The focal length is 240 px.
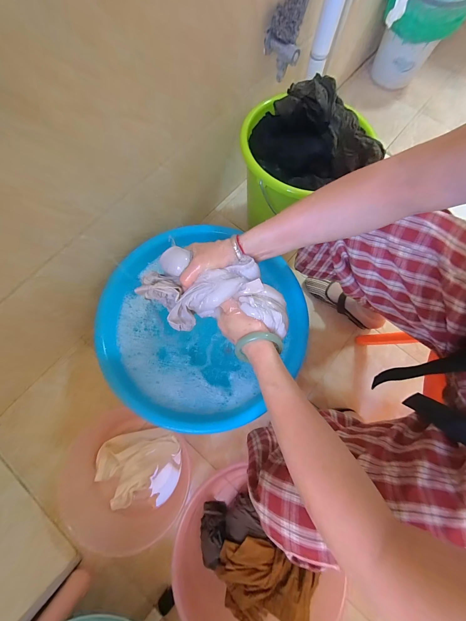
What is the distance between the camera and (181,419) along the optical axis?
53.4 centimetres

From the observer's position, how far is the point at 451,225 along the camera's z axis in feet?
1.092

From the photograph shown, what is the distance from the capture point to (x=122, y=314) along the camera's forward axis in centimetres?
62.3

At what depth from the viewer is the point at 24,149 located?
34.3 centimetres

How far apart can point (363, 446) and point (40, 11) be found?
645mm

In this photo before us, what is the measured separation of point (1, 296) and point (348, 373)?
0.829 metres

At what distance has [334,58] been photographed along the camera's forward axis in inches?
36.91

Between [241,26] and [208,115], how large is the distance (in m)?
0.160

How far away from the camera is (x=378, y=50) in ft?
3.305

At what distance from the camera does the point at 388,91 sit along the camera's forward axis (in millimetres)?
1002

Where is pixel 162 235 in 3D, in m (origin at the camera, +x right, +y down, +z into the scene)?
(-0.183, -0.195, 0.634)

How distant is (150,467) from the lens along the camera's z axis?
0.617m

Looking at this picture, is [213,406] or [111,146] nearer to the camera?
[111,146]

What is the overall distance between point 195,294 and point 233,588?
65.7 cm

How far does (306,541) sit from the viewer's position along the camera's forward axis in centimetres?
24.5

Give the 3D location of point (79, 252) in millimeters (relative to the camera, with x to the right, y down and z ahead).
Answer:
(-330, -126, 527)

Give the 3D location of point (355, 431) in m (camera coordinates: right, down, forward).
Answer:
(0.178, 0.176, 0.356)

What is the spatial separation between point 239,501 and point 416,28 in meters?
1.519

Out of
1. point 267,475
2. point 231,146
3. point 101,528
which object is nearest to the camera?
point 267,475

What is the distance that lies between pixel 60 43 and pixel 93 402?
29.02 inches

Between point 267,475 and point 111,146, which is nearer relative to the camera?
point 267,475

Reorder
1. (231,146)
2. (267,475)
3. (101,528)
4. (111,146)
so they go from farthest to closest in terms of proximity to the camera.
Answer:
(231,146) → (101,528) → (111,146) → (267,475)
